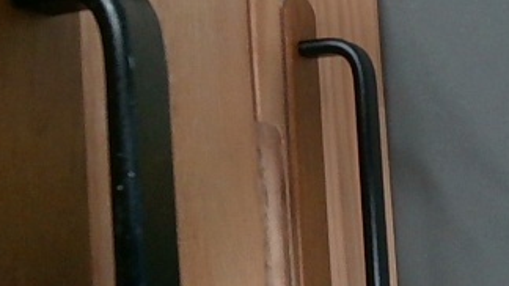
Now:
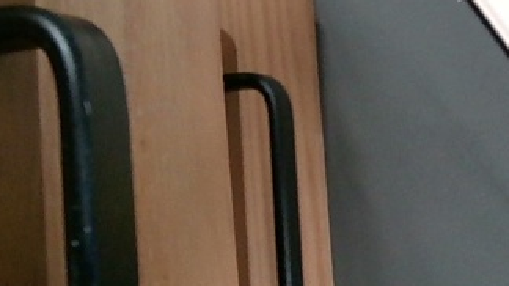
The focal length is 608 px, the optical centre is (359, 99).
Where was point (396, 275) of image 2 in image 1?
[459, 250]
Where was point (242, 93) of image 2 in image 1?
[321, 58]
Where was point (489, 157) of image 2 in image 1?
out of view
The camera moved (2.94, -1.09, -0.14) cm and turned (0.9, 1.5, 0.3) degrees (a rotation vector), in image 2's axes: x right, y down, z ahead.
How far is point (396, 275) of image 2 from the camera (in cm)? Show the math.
Match in image 1: (459, 250)
Lens distortion: small
With the camera's turn undone = (459, 250) rotated by (-0.9, -1.5, -0.3) degrees = (444, 259)
Parallax in x = 444 - 396 = 48 px
Pixels from centre = 444 - 359 = 85 px
Depth = (focal length * move right - pixels from centre * move ahead) / parallax = (608 * 2.94 - 85 * (-0.14)) / 48 = (1787.52 - (-11.9)) / 48 = 1799.42 / 48 = 37.5 cm
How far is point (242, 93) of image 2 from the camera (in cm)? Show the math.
Match in image 1: (321, 58)
Lens distortion: small
With the camera's turn undone = (321, 58) rotated by (-0.9, -1.5, -0.3) degrees = (305, 68)
Parallax in x = 305 - 242 = 63 px
Pixels from centre = 305 - 359 = -54 px
Depth = (focal length * move right - pixels from centre * move ahead) / parallax = (608 * 2.94 - (-54) * (-0.14)) / 63 = (1787.52 - 7.56) / 63 = 1779.96 / 63 = 28.3 cm
